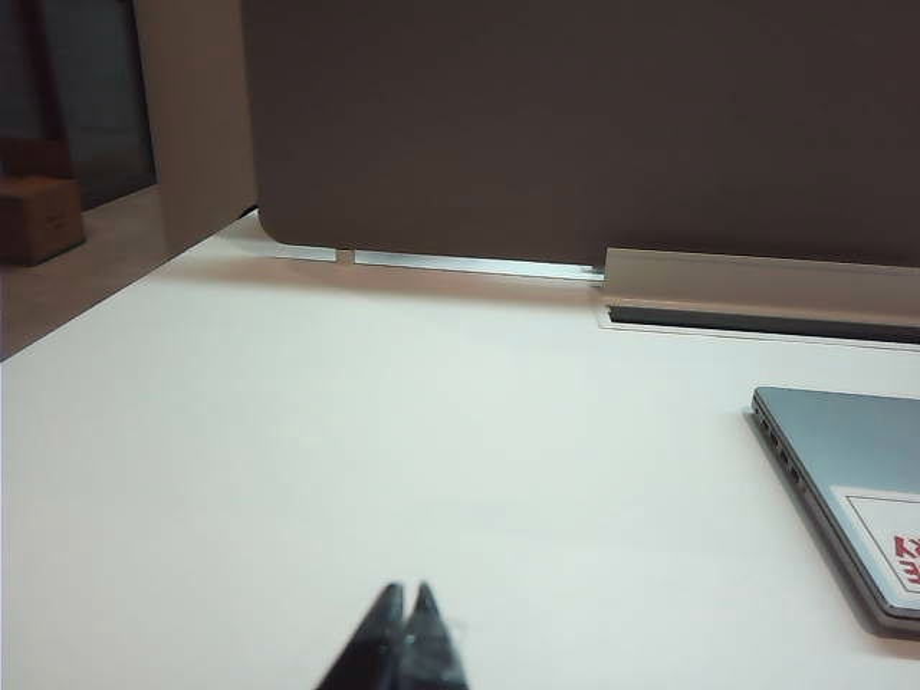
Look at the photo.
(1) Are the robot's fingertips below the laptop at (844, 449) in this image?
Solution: Yes.
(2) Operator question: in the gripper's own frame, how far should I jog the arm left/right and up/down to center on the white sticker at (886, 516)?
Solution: 24.2 cm to the right and 18.6 cm down.
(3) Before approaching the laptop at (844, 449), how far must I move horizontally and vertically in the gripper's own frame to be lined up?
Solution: 25.3 cm to the right and 19.1 cm down.
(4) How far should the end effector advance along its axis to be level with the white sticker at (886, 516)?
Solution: About 21.7 cm.
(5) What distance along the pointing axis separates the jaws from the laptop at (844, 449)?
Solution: About 28.6 cm.
